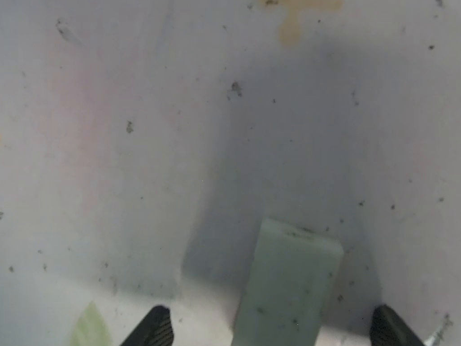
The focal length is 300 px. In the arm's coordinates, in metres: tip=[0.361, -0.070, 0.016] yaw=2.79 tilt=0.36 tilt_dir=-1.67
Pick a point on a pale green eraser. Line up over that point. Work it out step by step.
Pale green eraser: at (284, 297)
Spot straight below the gripper: (269, 302)
Gap right in the picture ~ 0.005 m
Gap up in the picture ~ 0.005 m
Picture right, in the arm's axes = (cos(yaw), sin(yaw)) = (cos(2.79), sin(2.79)) = (-0.939, 0.344)
Picture up, in the arm's axes = (-sin(yaw), cos(yaw)) = (-0.344, -0.939)
Move = gap right * picture right + gap up * picture up = 0.005 * (-0.939, 0.344) + 0.005 * (-0.344, -0.939) = (-0.006, -0.003) m
Goal = tip + move = (0.361, -0.070) + (-0.006, -0.003) = (0.355, -0.073) m
Distance to move = sqrt((-0.006)**2 + (-0.003)**2) = 0.007 m
Already lined up (within 0.02 m)? 0.007 < 0.02, so yes
